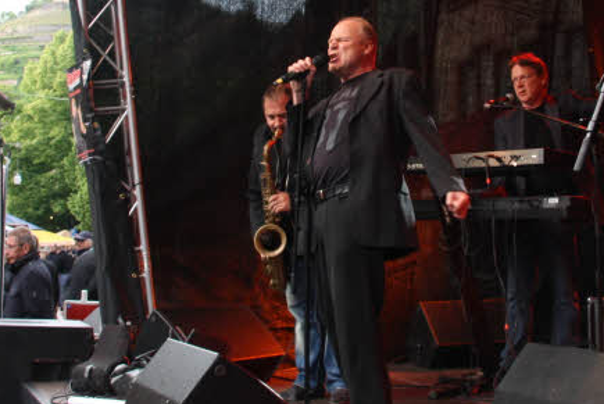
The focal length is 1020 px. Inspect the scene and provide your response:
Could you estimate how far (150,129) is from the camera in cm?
810

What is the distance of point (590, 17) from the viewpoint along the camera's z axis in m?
9.08

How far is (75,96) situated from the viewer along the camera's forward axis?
307 inches

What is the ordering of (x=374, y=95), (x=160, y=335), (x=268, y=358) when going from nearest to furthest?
(x=374, y=95) → (x=160, y=335) → (x=268, y=358)

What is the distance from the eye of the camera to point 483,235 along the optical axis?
6.03 m

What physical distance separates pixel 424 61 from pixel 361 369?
5342 mm

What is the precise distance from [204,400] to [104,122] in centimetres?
471

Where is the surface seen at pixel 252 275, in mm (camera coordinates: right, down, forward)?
(-404, 591, 8438)

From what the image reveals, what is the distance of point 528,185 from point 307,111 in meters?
1.44

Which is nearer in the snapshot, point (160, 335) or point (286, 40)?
point (160, 335)

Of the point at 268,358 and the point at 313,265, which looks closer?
the point at 313,265

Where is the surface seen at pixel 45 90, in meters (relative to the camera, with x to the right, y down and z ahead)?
(-13.88, -6.04, 55.37)

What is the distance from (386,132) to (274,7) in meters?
4.46

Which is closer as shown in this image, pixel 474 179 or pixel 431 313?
pixel 474 179

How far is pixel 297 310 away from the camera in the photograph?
20.5 feet

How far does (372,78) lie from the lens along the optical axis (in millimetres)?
4339

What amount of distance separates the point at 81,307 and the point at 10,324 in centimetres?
373

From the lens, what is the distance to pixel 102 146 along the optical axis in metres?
7.77

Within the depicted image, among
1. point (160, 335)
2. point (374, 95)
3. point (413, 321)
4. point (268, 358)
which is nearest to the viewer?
point (374, 95)

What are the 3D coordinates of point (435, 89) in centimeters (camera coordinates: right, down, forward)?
(121, -102, 913)

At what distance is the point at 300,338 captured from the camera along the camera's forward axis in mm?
6098

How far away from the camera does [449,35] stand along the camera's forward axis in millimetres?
9117

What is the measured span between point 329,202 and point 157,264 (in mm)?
3995
